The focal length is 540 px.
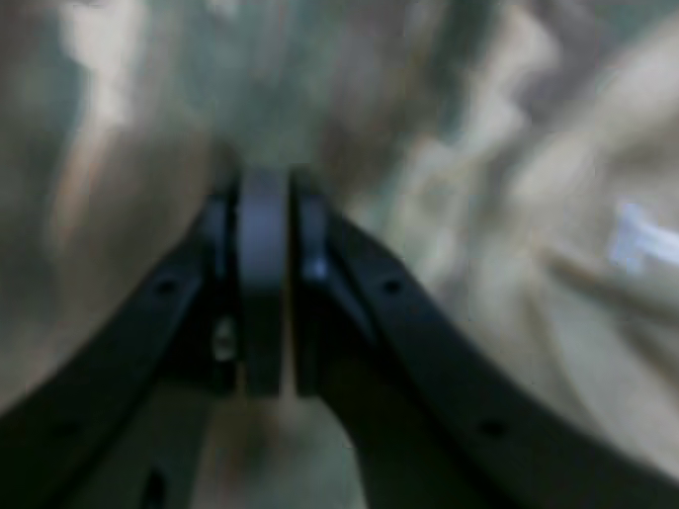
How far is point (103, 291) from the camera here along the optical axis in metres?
0.148

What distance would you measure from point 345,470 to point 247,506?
3.0cm

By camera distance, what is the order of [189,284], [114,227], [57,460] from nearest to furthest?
1. [57,460]
2. [189,284]
3. [114,227]

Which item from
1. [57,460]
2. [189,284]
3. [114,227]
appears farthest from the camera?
[114,227]

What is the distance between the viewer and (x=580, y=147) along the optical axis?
16.1 cm

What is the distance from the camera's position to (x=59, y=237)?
0.478ft

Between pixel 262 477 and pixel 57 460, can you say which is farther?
pixel 262 477

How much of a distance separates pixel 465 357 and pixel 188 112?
0.112m

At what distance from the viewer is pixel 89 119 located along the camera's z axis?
0.474ft

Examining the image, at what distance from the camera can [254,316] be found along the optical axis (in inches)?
3.67

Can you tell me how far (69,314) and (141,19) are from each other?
0.283ft

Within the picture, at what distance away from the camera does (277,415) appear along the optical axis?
0.157 meters

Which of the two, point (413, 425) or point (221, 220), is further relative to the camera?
point (221, 220)

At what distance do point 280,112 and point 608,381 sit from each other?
123 millimetres

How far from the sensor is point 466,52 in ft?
0.515

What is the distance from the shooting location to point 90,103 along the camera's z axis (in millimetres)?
144

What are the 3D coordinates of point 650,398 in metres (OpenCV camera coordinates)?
(0.090, 0.042, 0.170)

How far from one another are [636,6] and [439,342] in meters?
0.143

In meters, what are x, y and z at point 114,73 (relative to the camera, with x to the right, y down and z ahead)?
(-0.064, -0.051, 0.145)

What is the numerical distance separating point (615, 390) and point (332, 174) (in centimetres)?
10.3

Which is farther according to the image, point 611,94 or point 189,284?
point 611,94

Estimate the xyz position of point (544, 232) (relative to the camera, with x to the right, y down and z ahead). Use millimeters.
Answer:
(57, -6, 160)

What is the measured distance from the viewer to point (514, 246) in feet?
0.521
